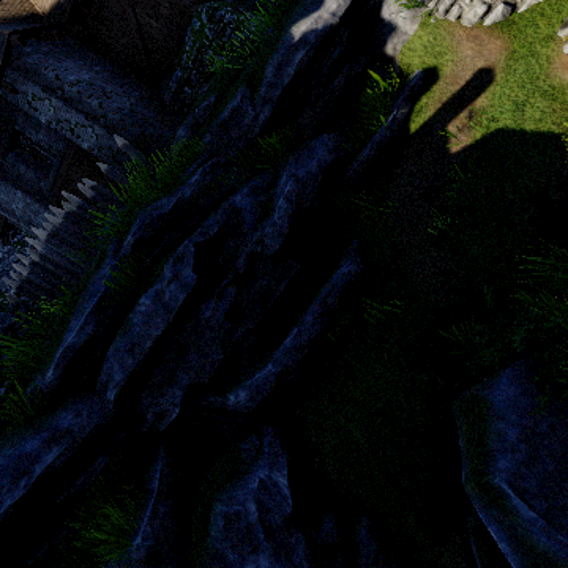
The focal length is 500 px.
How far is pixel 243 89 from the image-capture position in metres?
10.6

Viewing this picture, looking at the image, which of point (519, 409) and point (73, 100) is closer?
point (519, 409)

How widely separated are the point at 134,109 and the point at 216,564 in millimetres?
13371

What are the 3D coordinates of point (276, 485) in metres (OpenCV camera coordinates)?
(-0.14, 2.99, 7.65)

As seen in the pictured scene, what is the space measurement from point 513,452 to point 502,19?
7954mm

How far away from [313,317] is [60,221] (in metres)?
6.97

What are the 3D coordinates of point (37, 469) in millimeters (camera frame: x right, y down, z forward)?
(-3811, 2832, 7674)

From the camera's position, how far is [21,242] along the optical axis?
29924 millimetres

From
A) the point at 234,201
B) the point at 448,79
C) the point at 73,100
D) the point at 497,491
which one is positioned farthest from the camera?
the point at 73,100

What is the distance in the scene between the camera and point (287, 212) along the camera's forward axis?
9105 mm

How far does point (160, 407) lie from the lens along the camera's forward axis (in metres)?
8.59

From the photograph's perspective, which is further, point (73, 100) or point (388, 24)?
point (73, 100)

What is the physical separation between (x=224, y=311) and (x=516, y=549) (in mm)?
5228

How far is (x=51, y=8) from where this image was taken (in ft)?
54.5

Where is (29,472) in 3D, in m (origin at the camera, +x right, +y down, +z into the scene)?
(-3.92, 2.87, 7.65)

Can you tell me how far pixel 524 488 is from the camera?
5.76 m

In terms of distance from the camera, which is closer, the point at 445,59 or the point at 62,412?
the point at 62,412

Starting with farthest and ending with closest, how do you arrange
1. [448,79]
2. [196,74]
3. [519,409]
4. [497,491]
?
[196,74] > [448,79] > [519,409] > [497,491]

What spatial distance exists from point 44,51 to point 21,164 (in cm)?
376

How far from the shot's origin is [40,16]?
1688 centimetres

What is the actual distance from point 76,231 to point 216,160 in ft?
14.6

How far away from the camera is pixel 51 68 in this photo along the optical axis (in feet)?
48.2

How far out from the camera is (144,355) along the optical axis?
8167 mm
